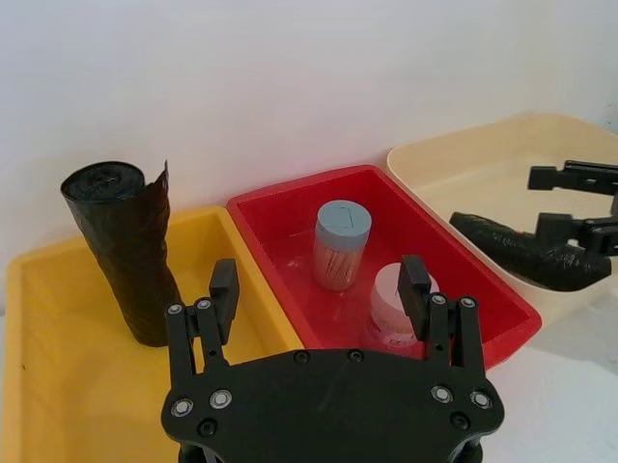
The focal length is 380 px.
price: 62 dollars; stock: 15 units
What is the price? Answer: 62 dollars
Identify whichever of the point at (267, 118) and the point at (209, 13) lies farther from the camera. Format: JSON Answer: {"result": "point at (267, 118)"}
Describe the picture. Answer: A black gripper is in front of yellow, red and cream trays that hold black plastic rolls and small capped containers, with another gripper partly visible at the right.
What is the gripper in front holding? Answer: It doesn't appear to be holding anything.
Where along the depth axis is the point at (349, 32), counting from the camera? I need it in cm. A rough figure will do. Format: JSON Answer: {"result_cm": 34}
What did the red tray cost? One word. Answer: Unknown
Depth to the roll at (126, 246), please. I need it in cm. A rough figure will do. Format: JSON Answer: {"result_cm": 25}
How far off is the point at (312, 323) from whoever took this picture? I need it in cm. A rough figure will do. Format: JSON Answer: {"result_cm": 36}
